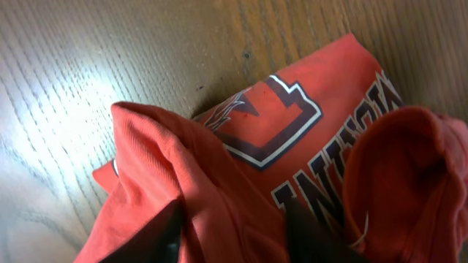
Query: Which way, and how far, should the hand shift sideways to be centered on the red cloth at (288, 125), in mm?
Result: right by 32 mm
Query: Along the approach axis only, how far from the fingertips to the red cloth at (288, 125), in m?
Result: about 0.054 m
